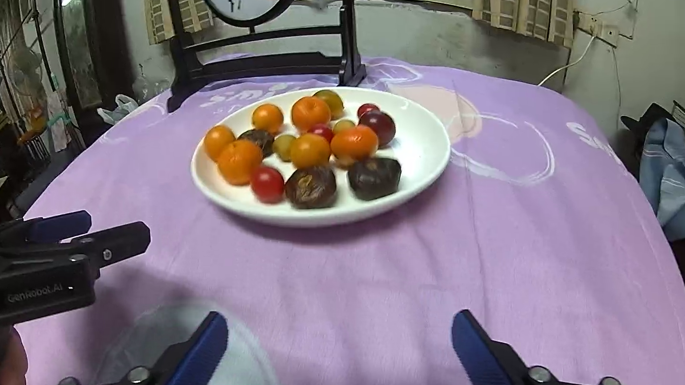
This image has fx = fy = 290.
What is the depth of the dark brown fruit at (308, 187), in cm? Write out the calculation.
Actual size ≈ 4.0 cm
Endpoints: (285, 189), (336, 186)
Apparent size = √((336 - 285)² + (189 - 186)²) = 51 px
Distance = focal length · actual size / apparent size = 290 · 4.0 / 51 = 22.7 cm
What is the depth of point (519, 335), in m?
0.153
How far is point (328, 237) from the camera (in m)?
0.221
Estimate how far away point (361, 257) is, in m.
0.207
